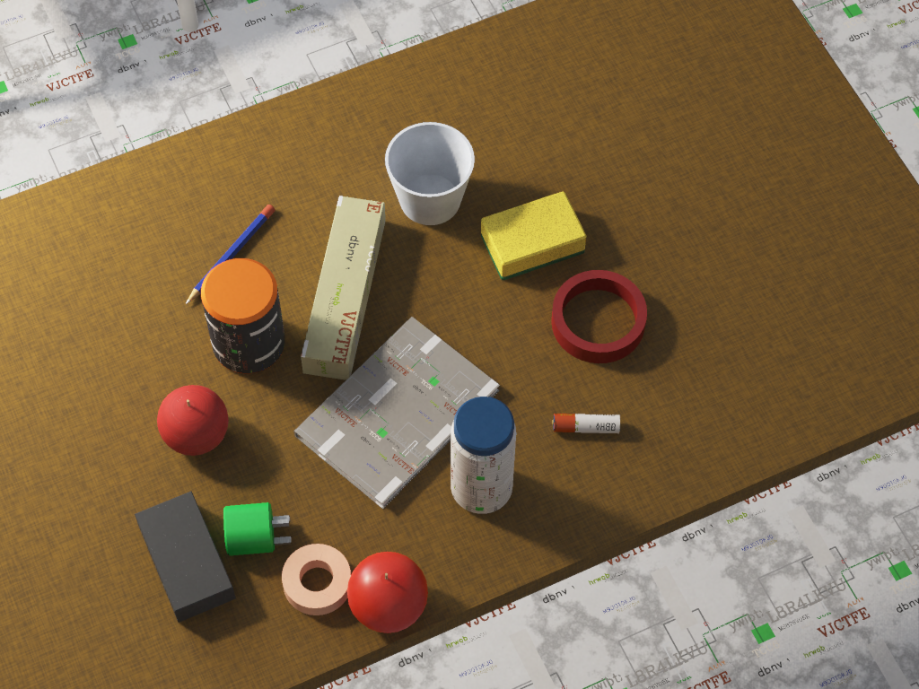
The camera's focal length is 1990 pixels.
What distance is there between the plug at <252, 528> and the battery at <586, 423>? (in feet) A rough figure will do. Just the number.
1
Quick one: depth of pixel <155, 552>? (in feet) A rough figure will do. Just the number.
6
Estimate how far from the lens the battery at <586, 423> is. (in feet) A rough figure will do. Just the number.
6
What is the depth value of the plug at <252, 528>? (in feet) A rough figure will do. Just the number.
6
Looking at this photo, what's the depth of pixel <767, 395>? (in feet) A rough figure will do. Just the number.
7
